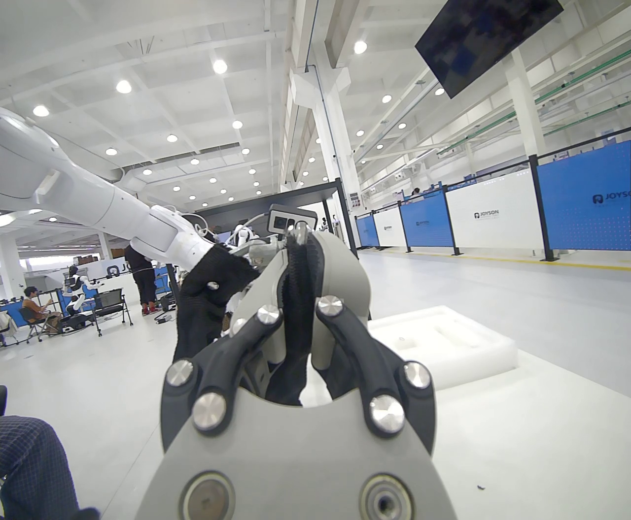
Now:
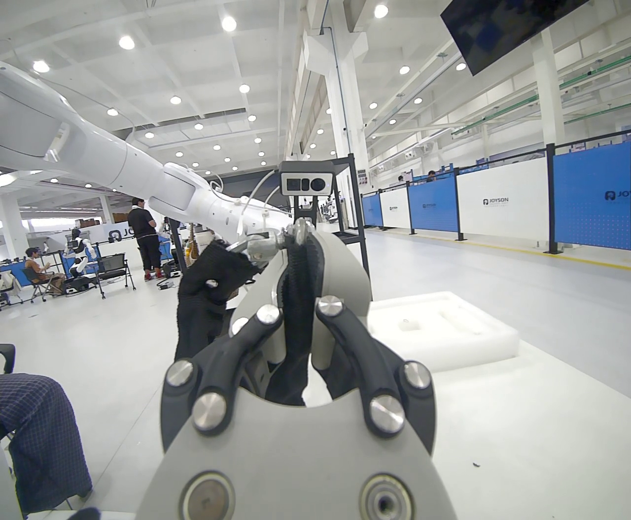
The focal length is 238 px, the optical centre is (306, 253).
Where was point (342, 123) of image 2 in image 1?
[331, 151]
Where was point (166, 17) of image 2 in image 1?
[160, 63]
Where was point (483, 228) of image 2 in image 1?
[478, 241]
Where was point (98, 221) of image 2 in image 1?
[96, 258]
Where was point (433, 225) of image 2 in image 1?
[428, 242]
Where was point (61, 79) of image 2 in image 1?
[60, 122]
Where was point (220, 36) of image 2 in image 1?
[212, 78]
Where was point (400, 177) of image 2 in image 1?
[392, 198]
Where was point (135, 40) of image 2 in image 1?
[132, 84]
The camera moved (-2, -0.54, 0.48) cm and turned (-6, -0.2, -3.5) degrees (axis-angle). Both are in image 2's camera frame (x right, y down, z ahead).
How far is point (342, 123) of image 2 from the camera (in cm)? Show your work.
Match in image 1: (331, 151)
Lens distortion: small
With the camera's turn undone = (331, 151) rotated by (6, 0.2, 3.5) degrees = (340, 122)
Parallax in x = 340 - 342 = -2 px, too small to triangulate
Depth by eye: about 361.7 cm
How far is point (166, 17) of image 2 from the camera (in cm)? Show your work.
Match in image 1: (160, 63)
Lens distortion: too large to triangulate
Depth by eye: about 292.7 cm
